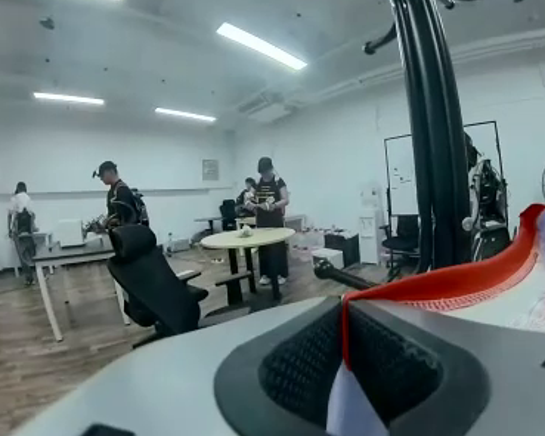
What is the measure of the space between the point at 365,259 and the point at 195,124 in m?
4.96

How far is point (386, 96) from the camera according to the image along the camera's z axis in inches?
112.35

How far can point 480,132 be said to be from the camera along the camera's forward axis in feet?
4.55

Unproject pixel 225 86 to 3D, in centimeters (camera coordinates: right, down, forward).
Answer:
(-106.2, -257.1, 415.0)

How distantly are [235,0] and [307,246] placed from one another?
12.346 ft

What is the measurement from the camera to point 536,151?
4.440 ft

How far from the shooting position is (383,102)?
9.513 ft

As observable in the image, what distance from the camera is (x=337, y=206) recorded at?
372.7 cm

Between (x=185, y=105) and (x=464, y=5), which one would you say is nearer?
(x=464, y=5)

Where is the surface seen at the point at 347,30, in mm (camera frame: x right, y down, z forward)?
(972, -2864, 2577)

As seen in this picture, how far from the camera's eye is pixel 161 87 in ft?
13.08

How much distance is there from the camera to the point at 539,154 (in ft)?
4.36

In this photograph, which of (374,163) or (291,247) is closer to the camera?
(374,163)

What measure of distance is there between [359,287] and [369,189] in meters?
3.19

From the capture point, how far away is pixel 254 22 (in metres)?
2.55

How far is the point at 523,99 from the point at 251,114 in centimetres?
463.1

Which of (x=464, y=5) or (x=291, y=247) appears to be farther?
(x=291, y=247)

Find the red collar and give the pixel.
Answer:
[491, 274]
